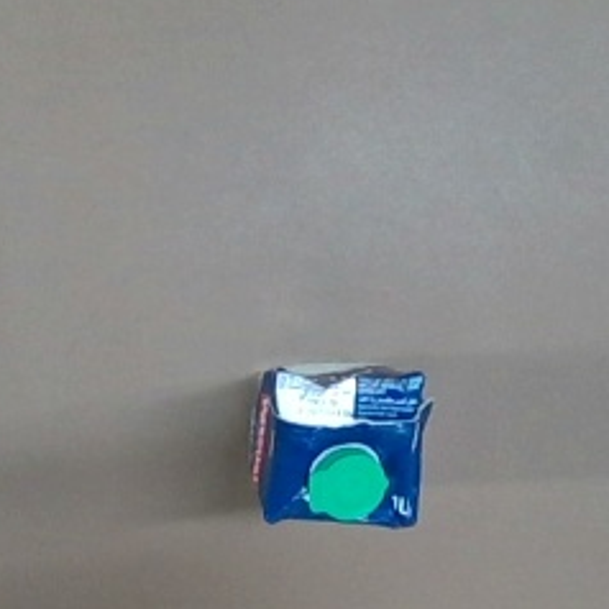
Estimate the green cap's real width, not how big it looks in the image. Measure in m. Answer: 0.033
